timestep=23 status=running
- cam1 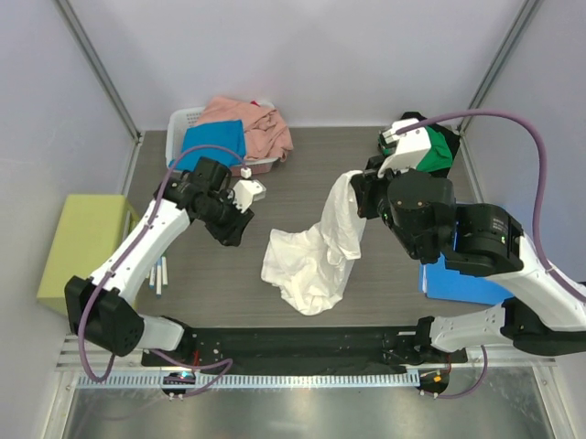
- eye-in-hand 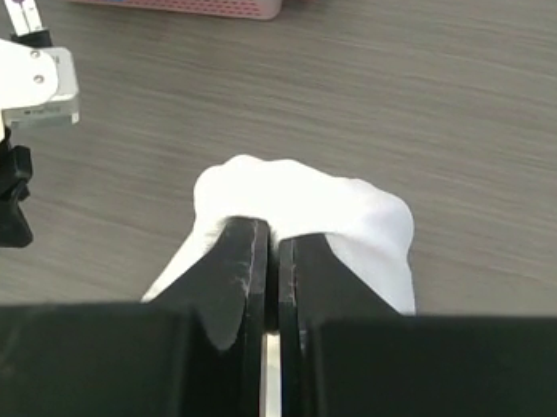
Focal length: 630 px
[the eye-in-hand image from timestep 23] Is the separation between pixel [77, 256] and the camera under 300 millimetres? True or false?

False

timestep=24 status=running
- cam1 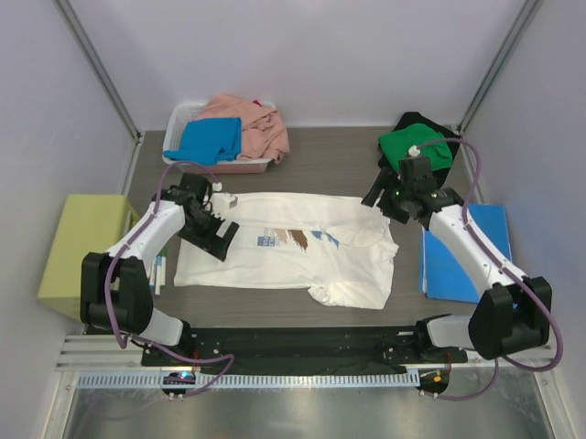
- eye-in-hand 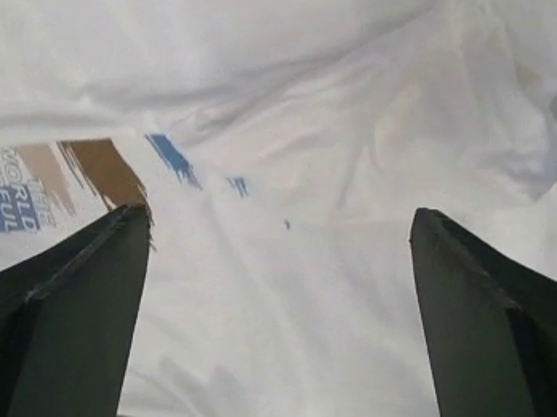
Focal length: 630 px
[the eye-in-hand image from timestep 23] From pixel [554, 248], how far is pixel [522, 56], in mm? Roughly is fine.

208 millimetres

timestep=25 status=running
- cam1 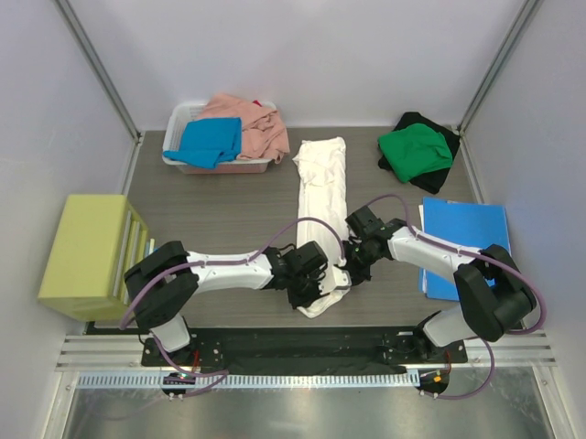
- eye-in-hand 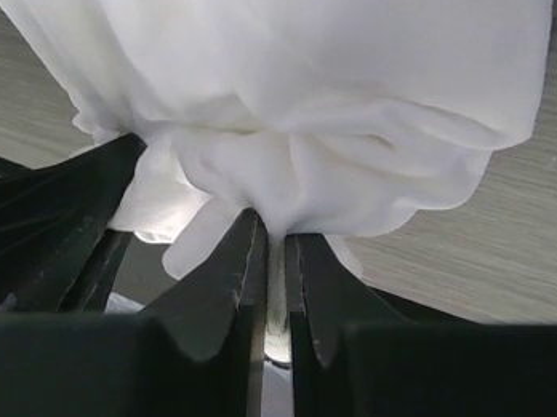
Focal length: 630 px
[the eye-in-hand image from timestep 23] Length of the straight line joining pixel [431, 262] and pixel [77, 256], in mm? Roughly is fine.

343 millimetres

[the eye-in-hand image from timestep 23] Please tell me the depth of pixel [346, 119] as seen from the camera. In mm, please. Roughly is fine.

643 millimetres

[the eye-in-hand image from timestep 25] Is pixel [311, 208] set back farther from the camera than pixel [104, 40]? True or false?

False

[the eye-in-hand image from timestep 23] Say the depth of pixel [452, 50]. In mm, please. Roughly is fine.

654 millimetres

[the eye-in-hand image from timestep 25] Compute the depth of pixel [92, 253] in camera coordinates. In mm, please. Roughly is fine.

191 millimetres

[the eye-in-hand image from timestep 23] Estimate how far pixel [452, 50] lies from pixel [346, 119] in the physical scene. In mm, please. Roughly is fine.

139 millimetres

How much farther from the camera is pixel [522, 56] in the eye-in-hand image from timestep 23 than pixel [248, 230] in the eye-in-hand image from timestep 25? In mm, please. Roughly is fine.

515 millimetres

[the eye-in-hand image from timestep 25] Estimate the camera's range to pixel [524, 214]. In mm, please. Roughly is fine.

159 millimetres

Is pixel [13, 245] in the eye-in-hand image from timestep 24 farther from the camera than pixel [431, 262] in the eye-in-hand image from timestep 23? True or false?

False

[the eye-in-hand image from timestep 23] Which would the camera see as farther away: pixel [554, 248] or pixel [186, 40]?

Pixel [186, 40]

